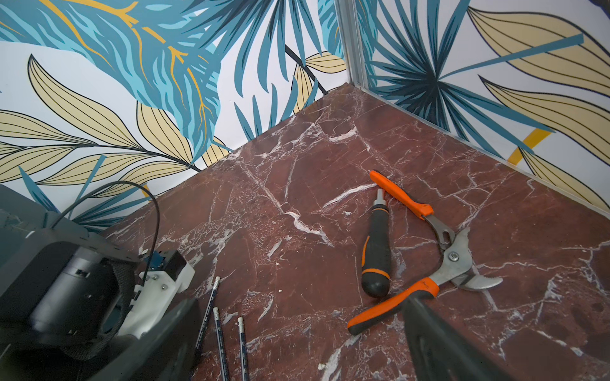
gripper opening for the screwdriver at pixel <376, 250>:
0.029m
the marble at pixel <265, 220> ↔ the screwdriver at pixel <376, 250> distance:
0.214m
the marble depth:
0.409m
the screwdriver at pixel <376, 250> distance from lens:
0.268m
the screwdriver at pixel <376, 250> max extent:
0.154m
